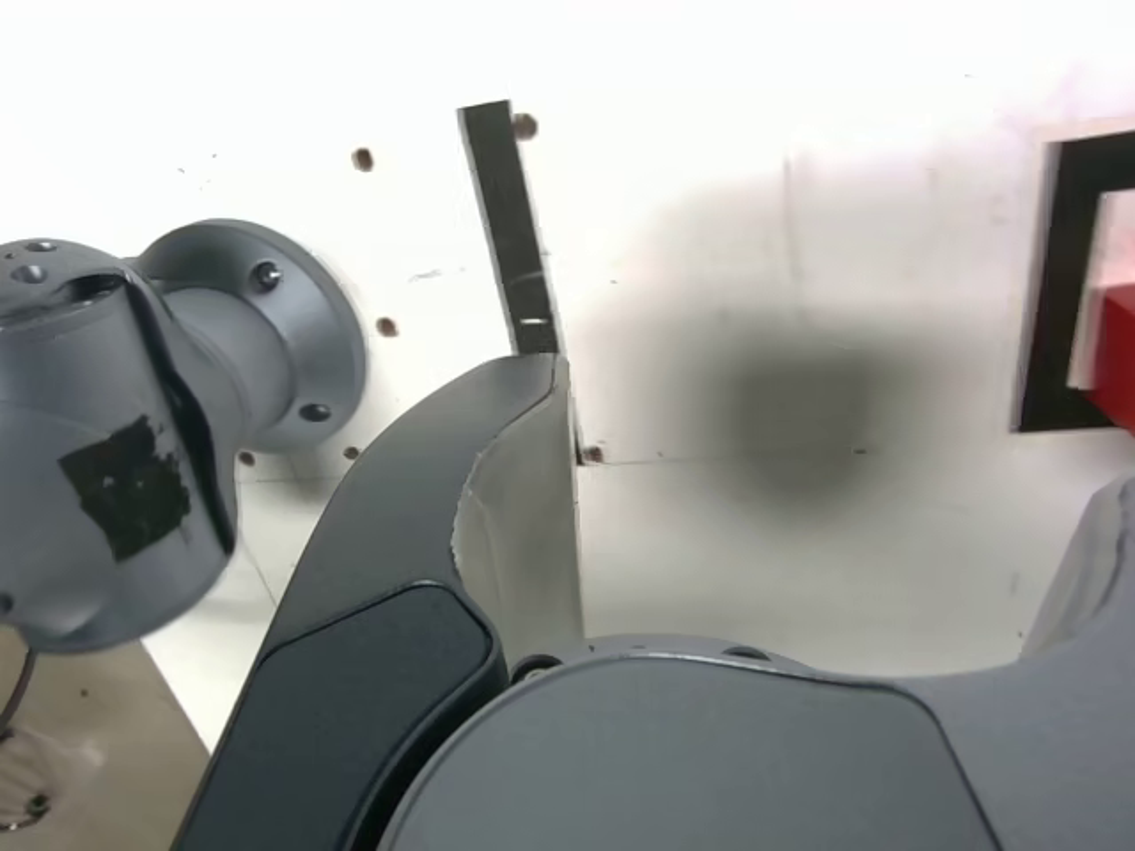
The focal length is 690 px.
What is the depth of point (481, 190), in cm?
25.7
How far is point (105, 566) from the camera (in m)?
0.206
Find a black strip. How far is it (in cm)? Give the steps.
Position in the image: (486, 123)
Edges: (486, 235), (534, 225)
Apparent size = sqrt((534 - 486)^2 + (235 - 225)^2) = 49 px
Real size ≈ 1.9 cm
Distance from the camera = focal length * real size / apparent size = 690 * 1.9 / 49 = 26.8 cm
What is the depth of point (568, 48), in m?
0.229
